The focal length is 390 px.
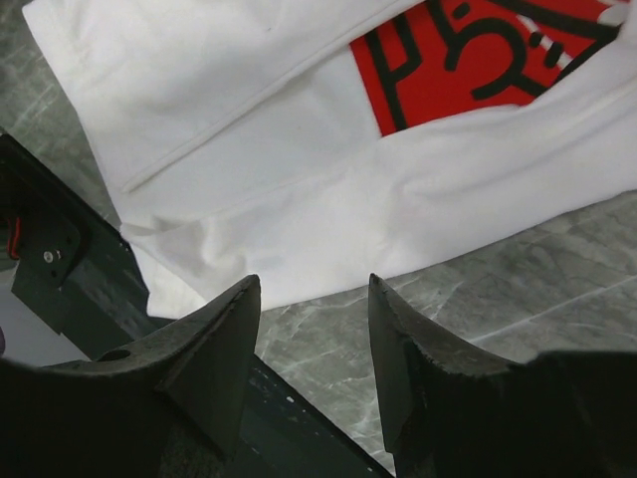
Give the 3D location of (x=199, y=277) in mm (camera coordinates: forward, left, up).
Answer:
(302, 98, -31)

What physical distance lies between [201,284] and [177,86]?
145mm

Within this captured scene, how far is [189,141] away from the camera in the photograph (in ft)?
0.913

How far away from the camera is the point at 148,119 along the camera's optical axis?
0.285 meters

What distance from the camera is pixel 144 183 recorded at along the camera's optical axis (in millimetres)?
299

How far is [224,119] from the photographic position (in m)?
0.265

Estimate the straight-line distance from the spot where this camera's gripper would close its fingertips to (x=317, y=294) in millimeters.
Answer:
126

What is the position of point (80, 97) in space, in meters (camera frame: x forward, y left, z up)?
(0.300, 0.191, 0.108)

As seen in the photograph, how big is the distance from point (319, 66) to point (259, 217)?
0.349 ft

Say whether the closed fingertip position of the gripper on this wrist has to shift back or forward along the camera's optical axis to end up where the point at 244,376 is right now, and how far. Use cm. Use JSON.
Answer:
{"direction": "back", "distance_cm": 2.5}

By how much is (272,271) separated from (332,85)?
0.430ft

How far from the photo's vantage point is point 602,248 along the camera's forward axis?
8.42 inches

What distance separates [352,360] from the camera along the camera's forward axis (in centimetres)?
27.8

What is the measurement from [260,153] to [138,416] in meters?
0.223

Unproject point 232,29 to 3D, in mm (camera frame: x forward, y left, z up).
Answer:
(249, 60, 133)

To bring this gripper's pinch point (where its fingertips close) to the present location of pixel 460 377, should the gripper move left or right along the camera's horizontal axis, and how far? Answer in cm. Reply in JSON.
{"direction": "right", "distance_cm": 2.1}

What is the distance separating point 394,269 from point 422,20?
0.146 m

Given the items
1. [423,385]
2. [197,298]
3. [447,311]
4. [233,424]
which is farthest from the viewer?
[197,298]

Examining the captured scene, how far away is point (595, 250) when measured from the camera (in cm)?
21.5

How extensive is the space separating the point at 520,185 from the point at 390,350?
6.59 inches

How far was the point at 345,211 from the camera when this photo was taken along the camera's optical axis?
9.93 inches

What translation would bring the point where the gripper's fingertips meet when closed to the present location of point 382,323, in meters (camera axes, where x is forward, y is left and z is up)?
(-0.043, -0.020, -0.005)

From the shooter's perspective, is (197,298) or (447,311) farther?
(197,298)

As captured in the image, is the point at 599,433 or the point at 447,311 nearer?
the point at 599,433

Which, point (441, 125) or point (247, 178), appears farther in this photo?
point (247, 178)

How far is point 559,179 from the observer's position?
21.3 centimetres

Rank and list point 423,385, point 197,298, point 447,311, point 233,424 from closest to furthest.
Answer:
point 423,385 < point 233,424 < point 447,311 < point 197,298
